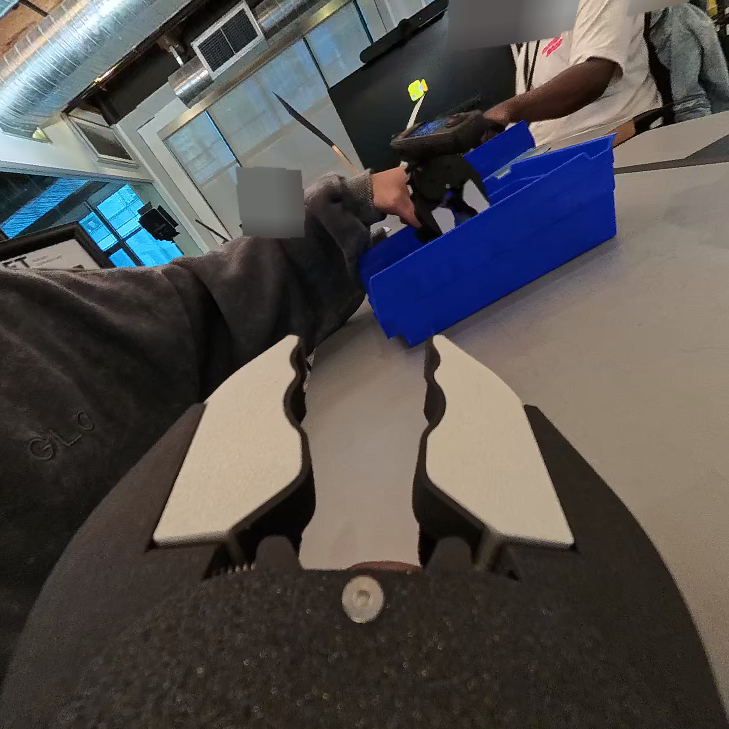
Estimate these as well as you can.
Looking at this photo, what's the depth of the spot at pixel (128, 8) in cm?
242.3 cm
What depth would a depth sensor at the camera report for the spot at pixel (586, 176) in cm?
34.2 cm
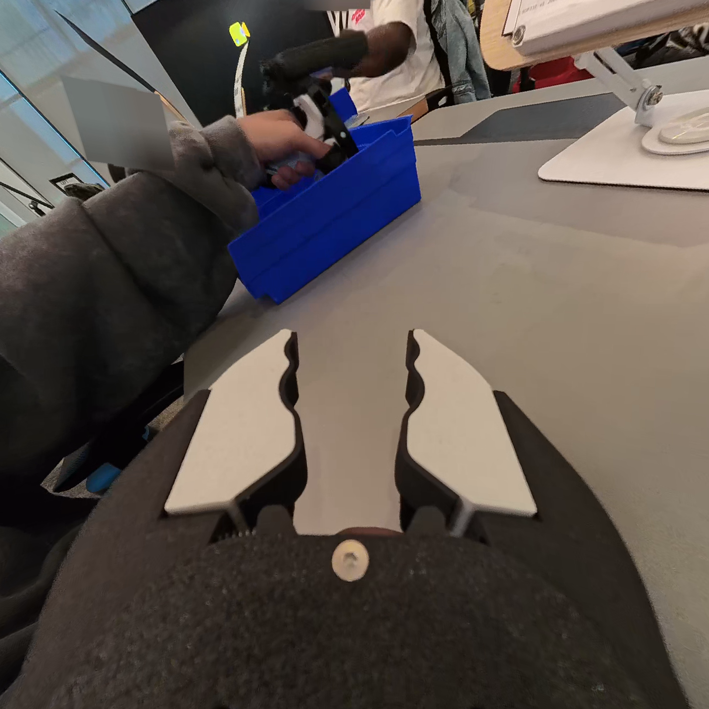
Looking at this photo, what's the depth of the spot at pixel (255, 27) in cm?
280.3 cm
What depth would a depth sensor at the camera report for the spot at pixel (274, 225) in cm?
35.3 cm
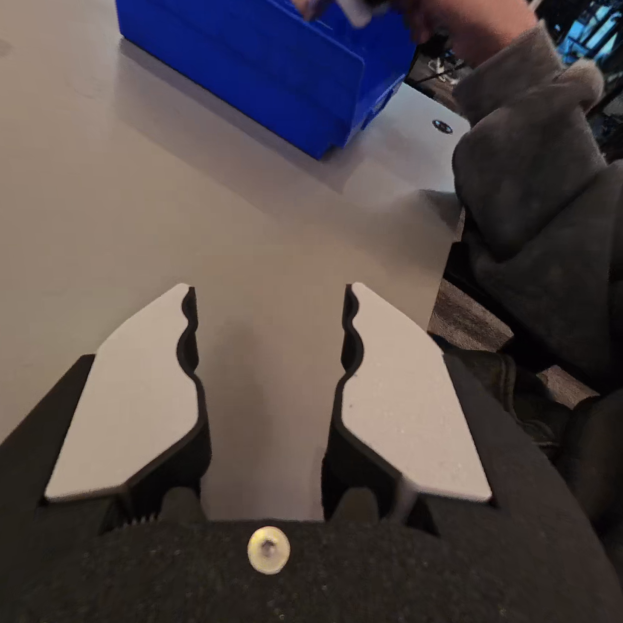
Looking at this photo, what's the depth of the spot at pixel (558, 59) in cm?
30.7 cm
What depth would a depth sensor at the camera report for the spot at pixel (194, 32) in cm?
32.3 cm
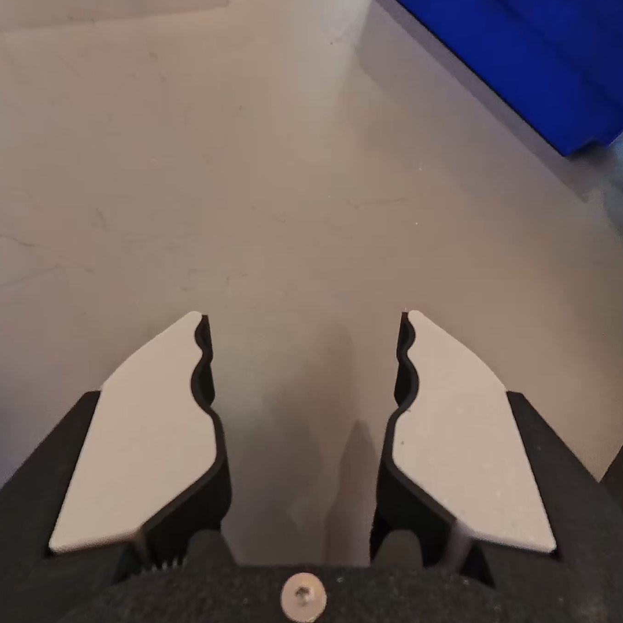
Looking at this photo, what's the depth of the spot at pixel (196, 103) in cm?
25.5 cm
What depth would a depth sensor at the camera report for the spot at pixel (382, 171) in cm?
27.1 cm
